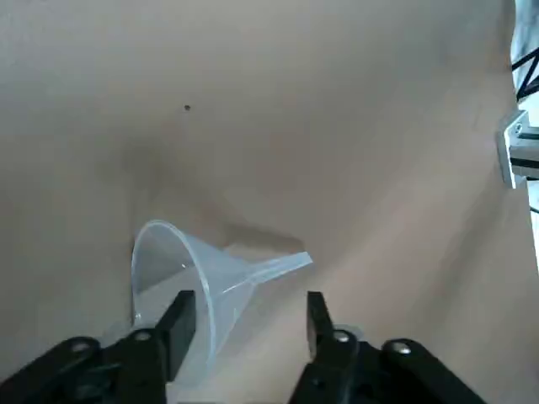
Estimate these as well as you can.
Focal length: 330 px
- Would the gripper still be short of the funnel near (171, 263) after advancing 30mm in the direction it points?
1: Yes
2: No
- 1
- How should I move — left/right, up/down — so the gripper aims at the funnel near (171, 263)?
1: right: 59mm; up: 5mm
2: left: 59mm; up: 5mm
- 2
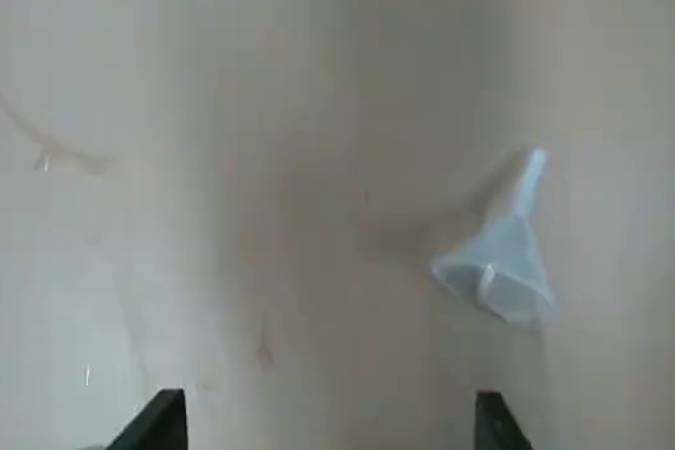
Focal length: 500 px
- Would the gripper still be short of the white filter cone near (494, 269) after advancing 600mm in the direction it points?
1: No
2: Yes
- 1
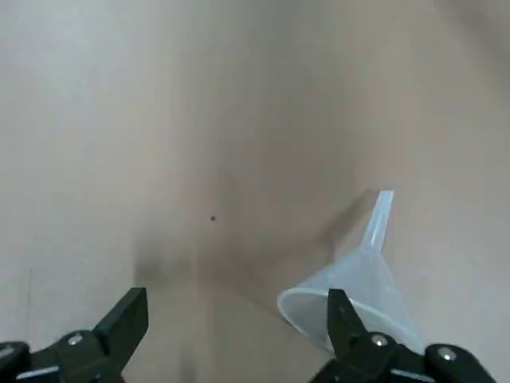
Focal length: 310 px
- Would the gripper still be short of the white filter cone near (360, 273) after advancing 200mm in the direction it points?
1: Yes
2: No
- 2
